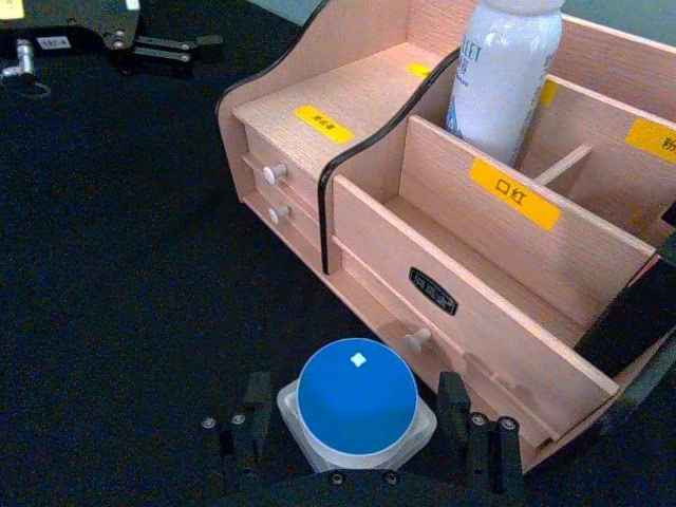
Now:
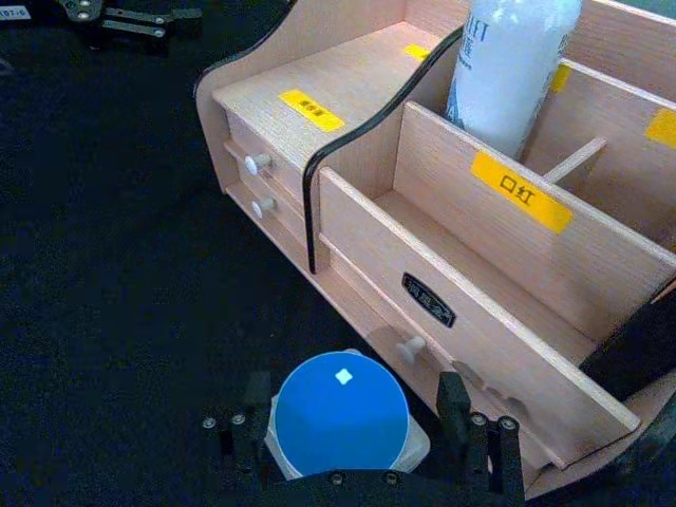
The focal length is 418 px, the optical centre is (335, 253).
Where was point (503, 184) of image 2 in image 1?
[498, 187]
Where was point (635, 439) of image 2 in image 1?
[614, 400]
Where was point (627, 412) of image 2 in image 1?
[611, 382]
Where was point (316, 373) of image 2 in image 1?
[333, 357]
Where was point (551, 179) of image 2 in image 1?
[541, 181]
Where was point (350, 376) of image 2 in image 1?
[364, 359]
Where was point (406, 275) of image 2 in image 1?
[412, 269]
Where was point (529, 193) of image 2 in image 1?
[522, 195]
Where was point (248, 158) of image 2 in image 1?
[266, 169]
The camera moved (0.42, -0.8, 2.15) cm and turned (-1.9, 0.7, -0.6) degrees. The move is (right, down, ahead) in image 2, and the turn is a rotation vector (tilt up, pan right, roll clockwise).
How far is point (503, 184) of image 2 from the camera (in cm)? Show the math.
Match in image 1: (498, 187)
Lens distortion: small
Without the rotation = (498, 187) rotated by (1.9, -0.7, 0.6) degrees = (494, 175)
Parallax in x = 494 − 503 = -9 px, too small to triangulate
Estimated depth ≈ 18.9 cm
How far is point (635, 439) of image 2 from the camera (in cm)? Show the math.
Match in image 1: (614, 400)
Lens distortion: small
Without the rotation = (614, 400) rotated by (1.9, -0.7, 0.6) degrees = (602, 386)
Parallax in y = 386 − 439 = -53 px
Pixels from centre = 386 − 253 = 133 px
Depth = (focal length × move down − pixels from centre × move ahead) ÷ parallax = (418 × (-0.8) − 133 × 2.15) ÷ (-53) = (-334.4 − 285.95) ÷ (-53) = -620.35 ÷ (-53) = 11.7 cm
